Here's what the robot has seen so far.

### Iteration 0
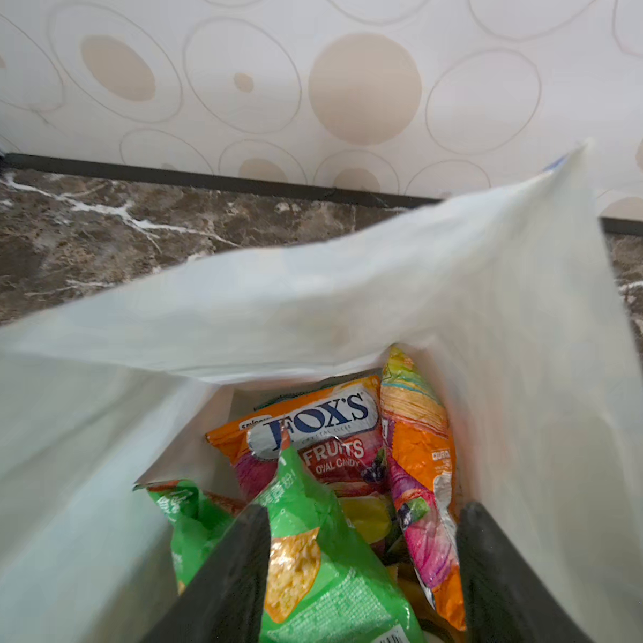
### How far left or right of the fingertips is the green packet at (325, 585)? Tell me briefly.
Should be 1.4cm to the left.


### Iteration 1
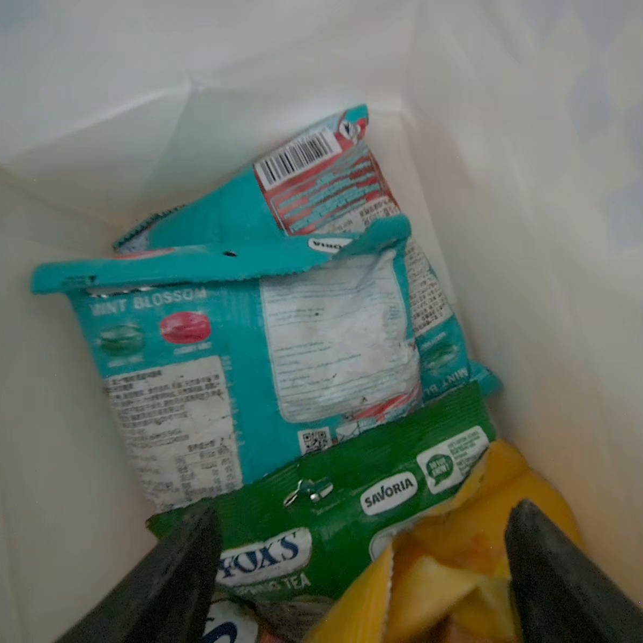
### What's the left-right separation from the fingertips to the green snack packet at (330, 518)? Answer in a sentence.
I'd say 1.0cm to the left.

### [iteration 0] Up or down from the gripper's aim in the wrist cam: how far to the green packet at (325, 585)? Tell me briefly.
6.9cm down in the wrist view.

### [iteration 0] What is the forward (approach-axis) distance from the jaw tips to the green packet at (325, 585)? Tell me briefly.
2.6cm from the fingertips.

